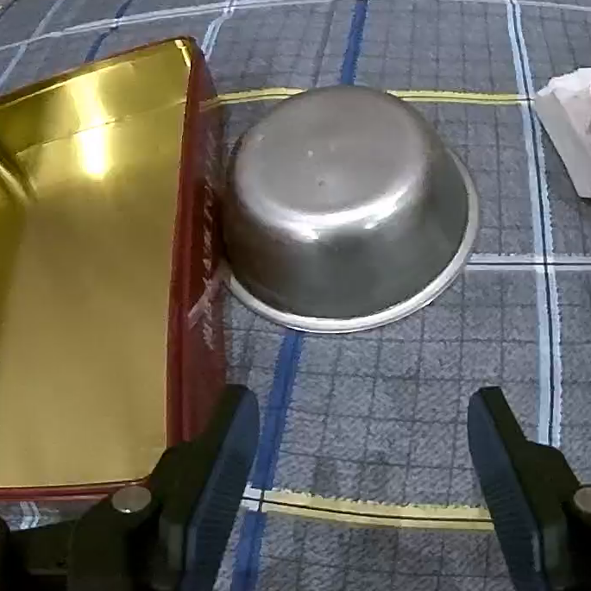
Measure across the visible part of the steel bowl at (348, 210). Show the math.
Real span ≈ 10.9 cm
Edges: (334, 87), (365, 328)
Apparent span = √((365 − 334)² + (328 − 87)²) = 243 px
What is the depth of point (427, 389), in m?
0.198
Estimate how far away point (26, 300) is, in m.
0.238
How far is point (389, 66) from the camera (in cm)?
30.7
